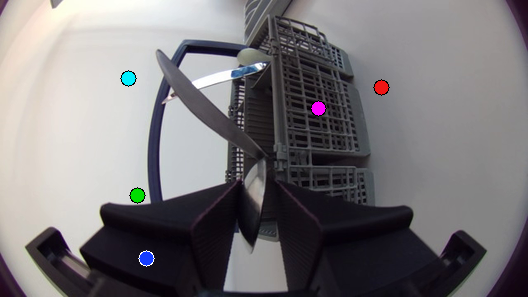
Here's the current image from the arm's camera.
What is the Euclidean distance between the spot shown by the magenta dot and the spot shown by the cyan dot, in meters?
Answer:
0.798
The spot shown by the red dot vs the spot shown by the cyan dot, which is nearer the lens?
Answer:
spot shown by the red dot
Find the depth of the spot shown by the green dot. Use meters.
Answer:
0.532
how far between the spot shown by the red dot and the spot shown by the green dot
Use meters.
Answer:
0.712
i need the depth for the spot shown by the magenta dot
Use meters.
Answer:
0.161
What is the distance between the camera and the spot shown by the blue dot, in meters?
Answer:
0.034
